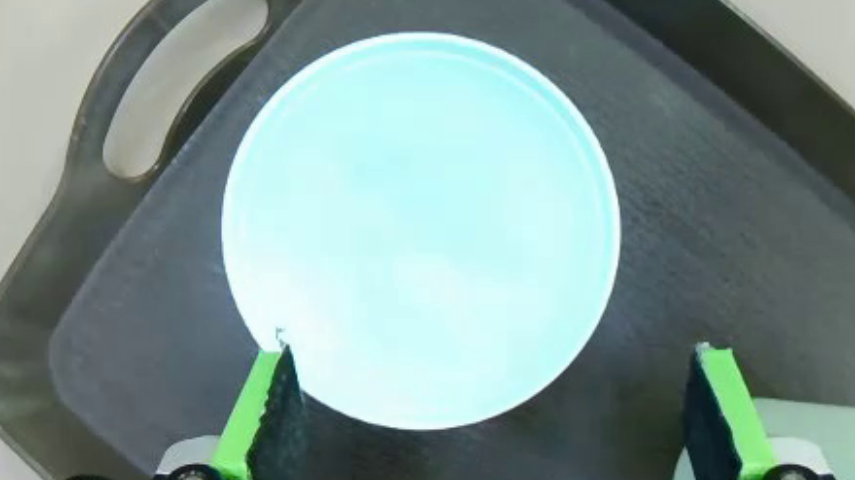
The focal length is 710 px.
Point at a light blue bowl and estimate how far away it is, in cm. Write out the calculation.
Position in the image: (422, 203)
Edge pixels: (281, 90), (561, 370)
Apparent size = √((561 − 281)² + (370 − 90)²) = 396 px
Actual size ≈ 11.3 cm
Distance = focal length × actual size / apparent size = 710 × 11.3 / 396 = 20.3 cm
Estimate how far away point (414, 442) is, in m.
0.239
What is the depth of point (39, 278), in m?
0.215
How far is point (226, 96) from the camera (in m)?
0.249
